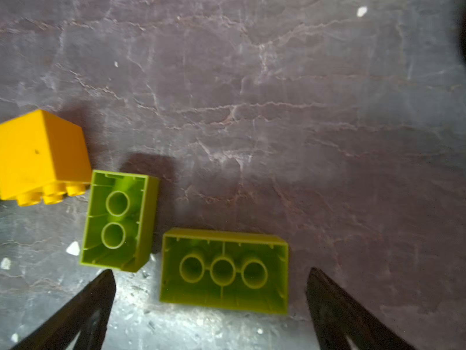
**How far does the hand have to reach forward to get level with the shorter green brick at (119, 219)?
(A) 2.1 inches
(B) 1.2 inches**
(B) 1.2 inches

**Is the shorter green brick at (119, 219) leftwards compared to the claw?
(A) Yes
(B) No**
(A) Yes

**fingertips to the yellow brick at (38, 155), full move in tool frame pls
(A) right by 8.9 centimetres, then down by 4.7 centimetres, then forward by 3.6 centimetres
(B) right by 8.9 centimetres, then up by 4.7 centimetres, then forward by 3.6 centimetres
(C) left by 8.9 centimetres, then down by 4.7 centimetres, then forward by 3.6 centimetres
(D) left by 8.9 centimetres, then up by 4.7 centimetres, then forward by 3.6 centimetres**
(D) left by 8.9 centimetres, then up by 4.7 centimetres, then forward by 3.6 centimetres

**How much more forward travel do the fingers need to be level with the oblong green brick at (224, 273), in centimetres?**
1.0 centimetres

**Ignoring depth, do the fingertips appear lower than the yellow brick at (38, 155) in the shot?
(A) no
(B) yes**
(B) yes

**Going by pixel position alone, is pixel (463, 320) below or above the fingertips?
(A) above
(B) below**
(B) below

